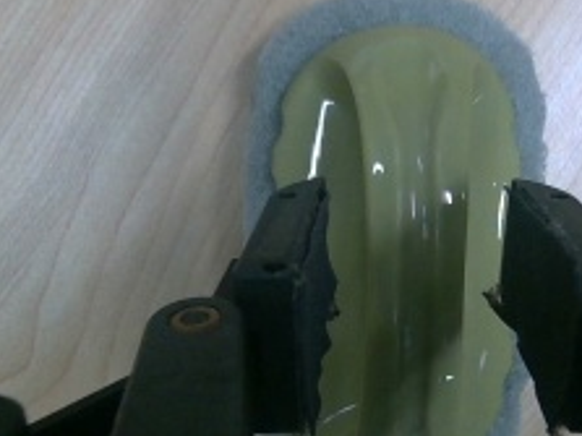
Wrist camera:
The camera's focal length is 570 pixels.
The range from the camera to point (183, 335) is 2.8 inches.
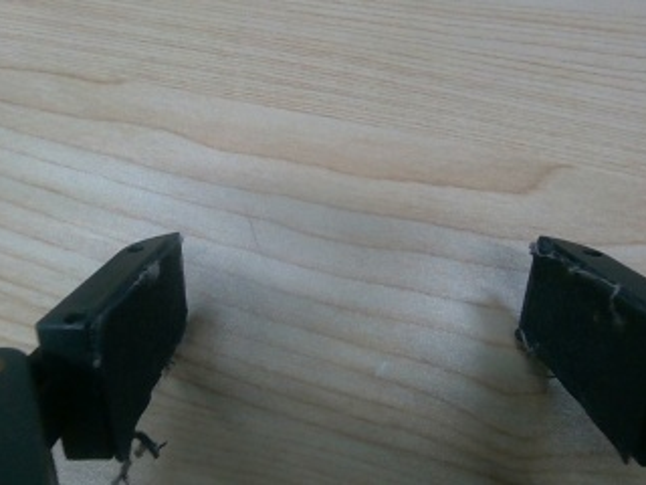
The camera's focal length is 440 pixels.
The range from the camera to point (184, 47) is 6.4 inches.
